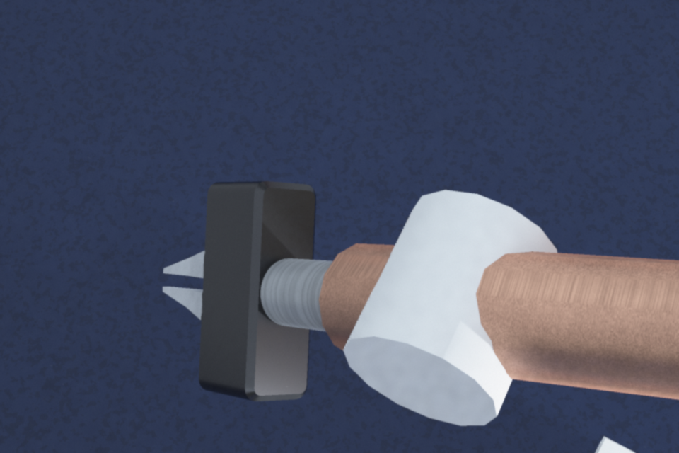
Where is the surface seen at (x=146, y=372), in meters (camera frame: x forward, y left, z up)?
(1.951, 0.310, -0.235)

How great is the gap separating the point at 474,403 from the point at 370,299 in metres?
0.071

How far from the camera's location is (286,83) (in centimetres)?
222.7

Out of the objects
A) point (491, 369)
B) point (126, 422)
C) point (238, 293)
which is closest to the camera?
point (491, 369)

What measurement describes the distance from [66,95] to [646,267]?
180.1 centimetres

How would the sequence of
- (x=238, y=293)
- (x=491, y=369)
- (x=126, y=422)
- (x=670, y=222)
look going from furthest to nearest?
(x=670, y=222), (x=126, y=422), (x=238, y=293), (x=491, y=369)

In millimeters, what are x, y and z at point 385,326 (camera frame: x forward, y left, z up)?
(571, -22, -47)

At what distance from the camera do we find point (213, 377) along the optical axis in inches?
29.09

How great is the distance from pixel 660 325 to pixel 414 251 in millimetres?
126

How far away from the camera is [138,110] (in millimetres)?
2196

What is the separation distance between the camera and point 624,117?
2.195 metres

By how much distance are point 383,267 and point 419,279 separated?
4.2 centimetres

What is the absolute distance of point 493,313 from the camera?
0.568 m

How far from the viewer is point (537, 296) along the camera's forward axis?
0.558 meters

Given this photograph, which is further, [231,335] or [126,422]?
[126,422]

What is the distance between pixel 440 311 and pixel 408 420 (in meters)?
1.374

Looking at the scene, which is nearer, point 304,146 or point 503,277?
point 503,277

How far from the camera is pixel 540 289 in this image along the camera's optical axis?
1.834 ft

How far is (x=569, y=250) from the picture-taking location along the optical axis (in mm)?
2063

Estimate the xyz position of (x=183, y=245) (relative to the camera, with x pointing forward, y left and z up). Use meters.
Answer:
(2.063, 0.265, -0.032)

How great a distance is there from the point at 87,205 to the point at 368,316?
5.188ft

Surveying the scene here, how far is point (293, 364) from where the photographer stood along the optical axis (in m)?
0.729
